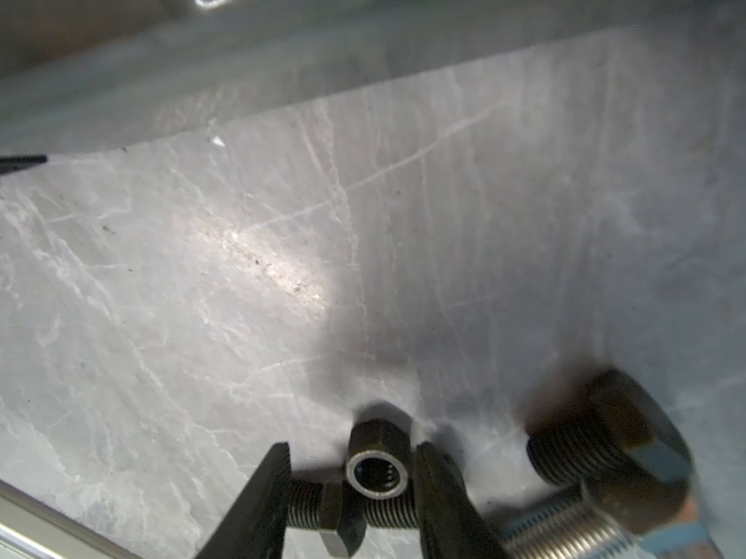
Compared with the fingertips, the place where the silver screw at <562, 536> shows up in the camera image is lower.
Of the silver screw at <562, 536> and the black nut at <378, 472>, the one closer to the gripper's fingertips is the black nut.
